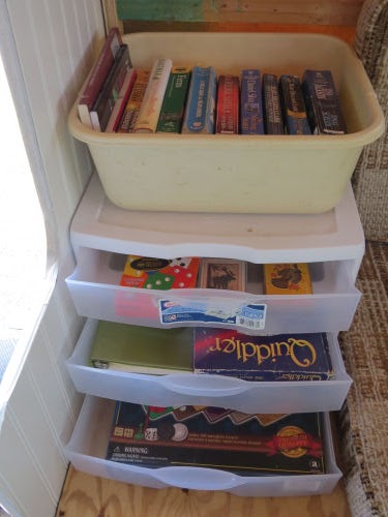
Which is nearer to us in this shot, the green book near <142, 348> or the cream plastic bin near <239, 157>? Reply in plain English. That's the cream plastic bin.
Length of the cream plastic bin near <239, 157>? Reply in plain English. Around 336 mm, longest side.
So how long's the white plastic drawer unit near <217, 240>? Reply in plain English. Roughly 341 mm at its longest.
Camera distance of the red book near <98, 75>? Reply in plain English. 910 mm.
